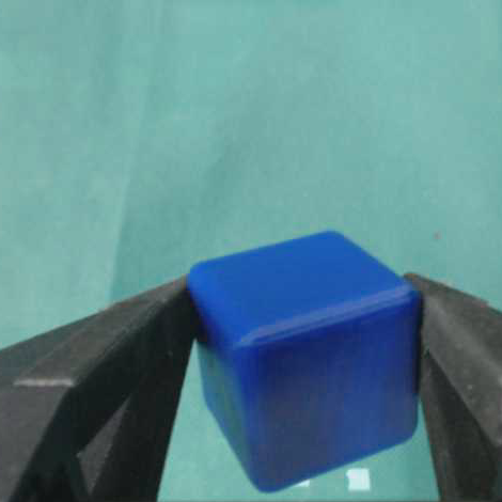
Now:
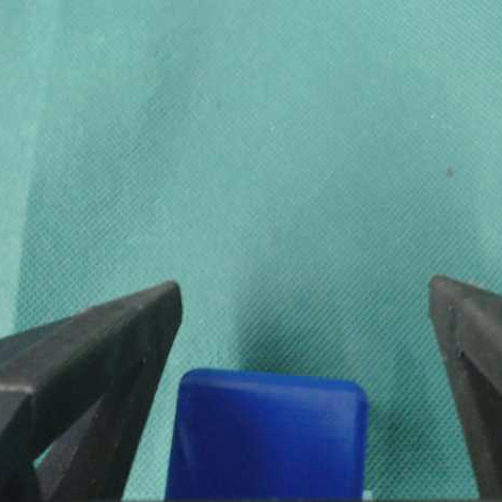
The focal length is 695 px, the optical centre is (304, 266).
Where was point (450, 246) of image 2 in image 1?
hidden
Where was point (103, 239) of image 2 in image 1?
[174, 268]
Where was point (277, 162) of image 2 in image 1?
[307, 219]
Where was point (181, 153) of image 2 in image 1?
[235, 207]
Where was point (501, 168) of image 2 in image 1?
[474, 235]
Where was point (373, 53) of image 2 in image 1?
[383, 143]
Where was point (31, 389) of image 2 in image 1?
on the gripper
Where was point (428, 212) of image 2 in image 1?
[419, 264]
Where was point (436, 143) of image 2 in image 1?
[427, 213]
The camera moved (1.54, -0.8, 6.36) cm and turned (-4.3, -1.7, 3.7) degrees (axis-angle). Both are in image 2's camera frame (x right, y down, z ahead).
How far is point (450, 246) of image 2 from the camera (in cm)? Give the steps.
In image 1: hidden, so can't triangulate
Depth by eye ≈ 19.2 cm
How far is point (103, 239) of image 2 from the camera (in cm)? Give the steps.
In image 1: (174, 268)
Lens distortion: small
Without the rotation = (174, 268) rotated by (4.3, 1.7, -3.7) degrees = (194, 224)
Shift in x = 194 - 103 = 91 px
Pixels from centre = 194 - 304 = -110 px
Depth = (focal length × move right - pixels from centre × move ahead) / shift = (695 × 1.54 - (-110) × 6.36) / 91 = (1070.3 - (-699.6)) / 91 = 1769.9 / 91 = 19.4 cm
